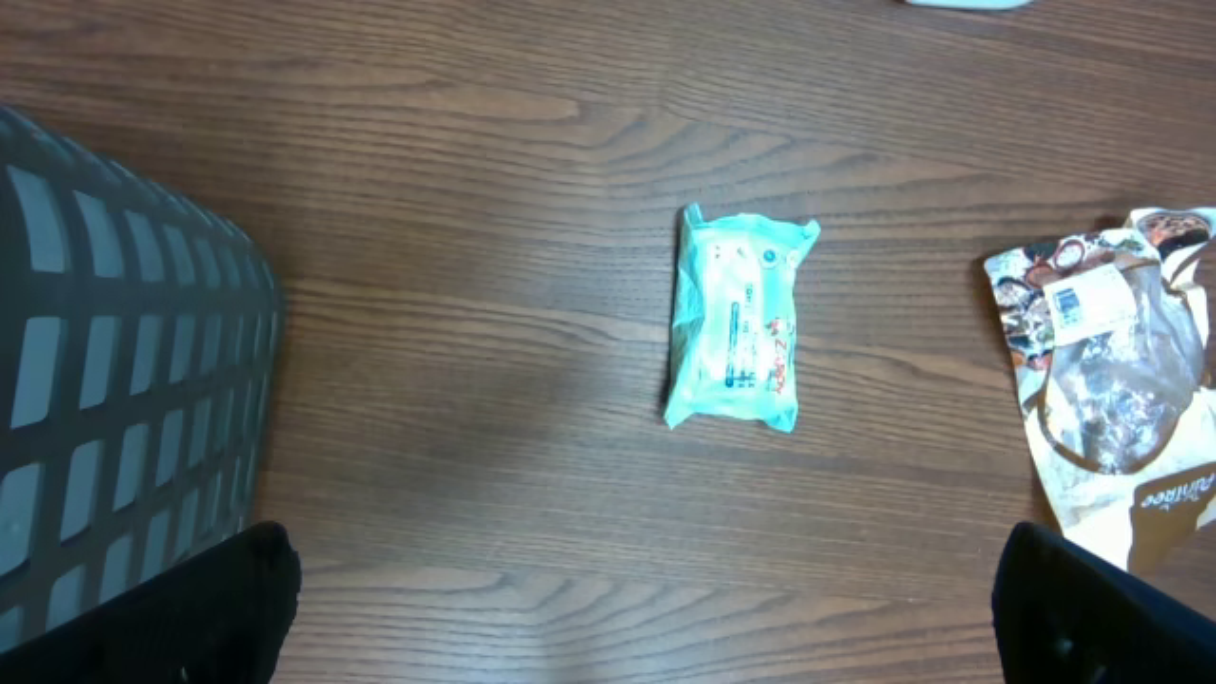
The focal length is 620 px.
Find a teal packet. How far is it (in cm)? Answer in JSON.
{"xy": [745, 249], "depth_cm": 35.2}
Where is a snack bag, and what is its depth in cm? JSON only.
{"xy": [1099, 295], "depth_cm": 37.0}
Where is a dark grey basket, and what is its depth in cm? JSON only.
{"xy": [141, 304], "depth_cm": 18.0}
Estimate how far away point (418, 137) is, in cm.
35.2
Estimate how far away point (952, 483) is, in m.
0.40
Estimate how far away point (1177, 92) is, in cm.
40.0
